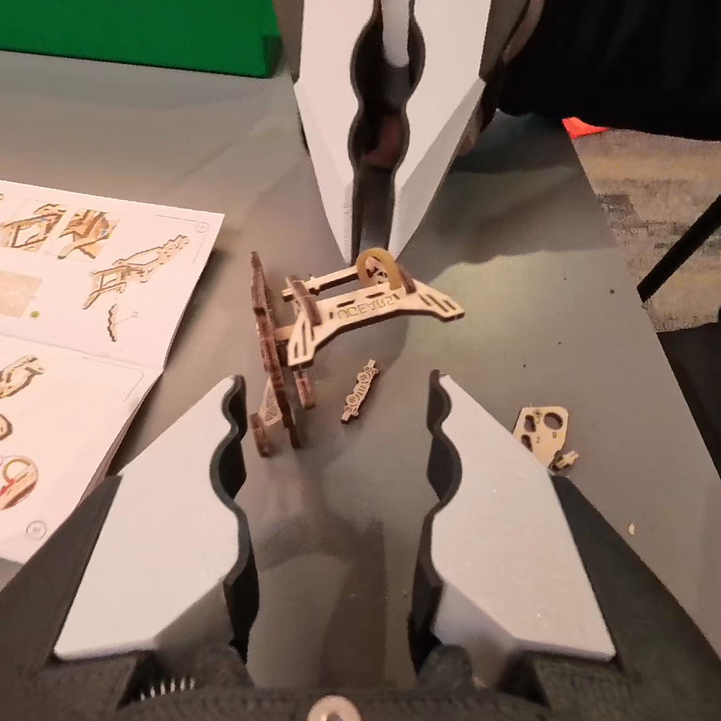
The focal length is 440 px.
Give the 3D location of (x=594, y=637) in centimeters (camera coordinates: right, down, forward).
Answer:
(3.3, 4.0, 5.8)

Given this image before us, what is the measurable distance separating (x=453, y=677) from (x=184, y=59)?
37.7cm

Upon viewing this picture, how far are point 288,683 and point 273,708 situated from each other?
0.351 ft

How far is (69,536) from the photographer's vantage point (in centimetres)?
7.1

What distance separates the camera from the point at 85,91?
301mm

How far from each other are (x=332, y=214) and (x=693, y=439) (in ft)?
0.58

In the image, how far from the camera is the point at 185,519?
7.5 cm

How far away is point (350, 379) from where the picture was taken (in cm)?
19.5

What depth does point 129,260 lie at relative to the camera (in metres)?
0.21

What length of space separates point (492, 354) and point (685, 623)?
0.15 metres

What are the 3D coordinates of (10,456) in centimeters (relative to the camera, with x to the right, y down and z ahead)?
(-13.1, 3.6, 15.2)

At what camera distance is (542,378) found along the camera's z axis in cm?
20.3

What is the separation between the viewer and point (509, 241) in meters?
0.25

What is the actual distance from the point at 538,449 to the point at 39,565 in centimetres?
16.9

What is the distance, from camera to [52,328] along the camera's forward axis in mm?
192

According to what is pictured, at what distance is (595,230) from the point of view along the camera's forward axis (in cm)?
26.2

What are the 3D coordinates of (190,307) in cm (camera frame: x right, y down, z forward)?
(-8.2, -2.3, 21.1)
